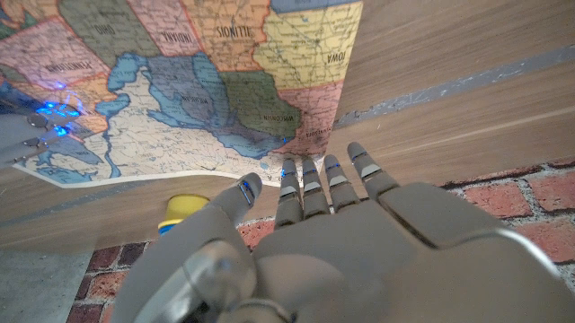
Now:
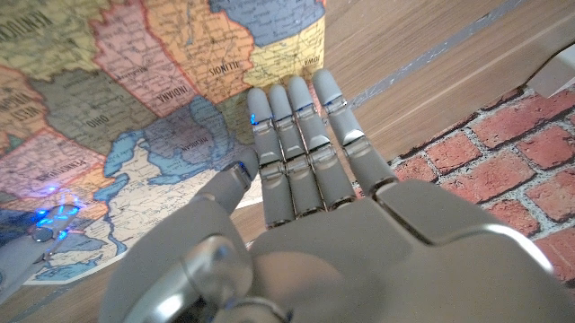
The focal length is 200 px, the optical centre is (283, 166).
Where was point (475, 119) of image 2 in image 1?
[537, 173]
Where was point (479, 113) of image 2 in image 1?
[543, 168]
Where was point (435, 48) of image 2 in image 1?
[506, 67]
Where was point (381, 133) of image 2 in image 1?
[417, 150]
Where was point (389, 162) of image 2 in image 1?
hidden
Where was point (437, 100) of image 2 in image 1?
[494, 133]
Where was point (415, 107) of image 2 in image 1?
[464, 133]
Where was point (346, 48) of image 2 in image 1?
[398, 36]
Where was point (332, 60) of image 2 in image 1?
[380, 46]
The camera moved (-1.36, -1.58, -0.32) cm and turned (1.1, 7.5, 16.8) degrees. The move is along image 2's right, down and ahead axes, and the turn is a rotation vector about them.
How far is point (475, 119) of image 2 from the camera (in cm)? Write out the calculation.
Same point in image 1: (537, 173)
Lens distortion: small
Corrected for the turn = (537, 173) rotated by (-1.1, -7.5, -16.8) degrees = (471, 115)
Disparity in x = 471 - 475 = -4 px, too small to triangulate
Depth ≈ 42.7 cm
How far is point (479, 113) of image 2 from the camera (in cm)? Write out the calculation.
Same point in image 1: (543, 168)
Lens distortion: small
Corrected for the turn = (543, 168) rotated by (-1.1, -7.5, -16.8) degrees = (474, 110)
Disparity in x = 474 - 479 = -5 px, too small to triangulate
Depth ≈ 42.9 cm
